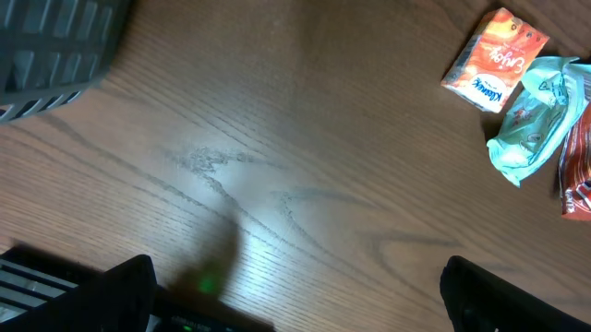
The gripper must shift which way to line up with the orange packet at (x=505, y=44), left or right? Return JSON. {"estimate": "right"}
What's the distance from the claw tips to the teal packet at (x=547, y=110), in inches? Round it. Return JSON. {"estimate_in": 12}
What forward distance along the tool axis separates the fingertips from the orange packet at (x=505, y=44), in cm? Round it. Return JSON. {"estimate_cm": 20}
